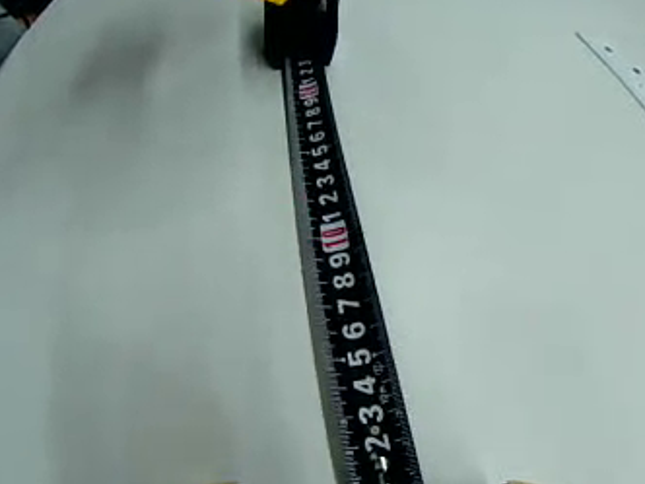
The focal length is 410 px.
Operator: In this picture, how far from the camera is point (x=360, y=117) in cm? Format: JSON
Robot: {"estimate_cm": 22.1}
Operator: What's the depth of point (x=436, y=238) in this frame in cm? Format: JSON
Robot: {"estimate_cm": 17.9}
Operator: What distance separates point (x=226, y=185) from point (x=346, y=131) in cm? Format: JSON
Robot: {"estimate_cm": 6.9}
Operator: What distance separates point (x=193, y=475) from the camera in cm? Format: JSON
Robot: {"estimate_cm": 12.7}
